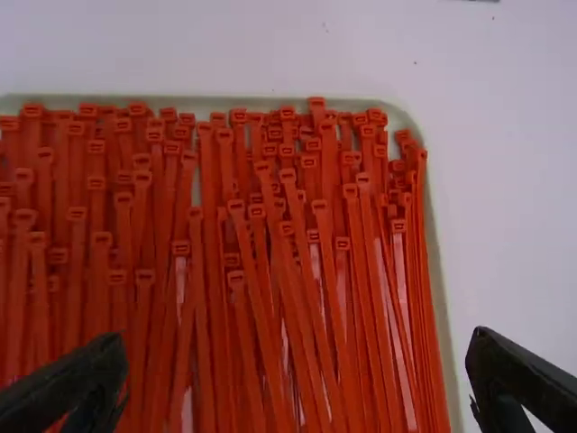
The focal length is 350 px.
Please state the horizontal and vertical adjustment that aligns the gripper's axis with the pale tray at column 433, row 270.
Right by 8.4cm / down by 5.1cm.
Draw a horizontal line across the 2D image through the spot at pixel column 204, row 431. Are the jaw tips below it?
No.
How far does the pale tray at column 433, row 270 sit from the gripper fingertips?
14.9cm.
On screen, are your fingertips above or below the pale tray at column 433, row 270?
Below.
